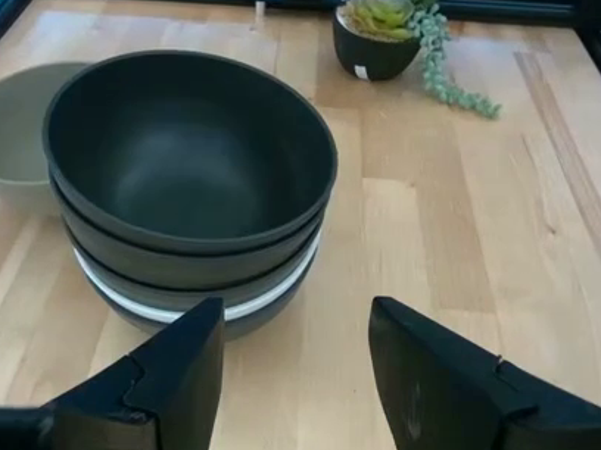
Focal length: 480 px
Question: From this vantage point, how far off is pixel 240,194?
Answer: 11.9 inches

Question: From this vantage point, how far off is pixel 336,65?
Answer: 22.2 inches

Question: From this vantage point, how far off is pixel 50,193?
Answer: 12.6 inches

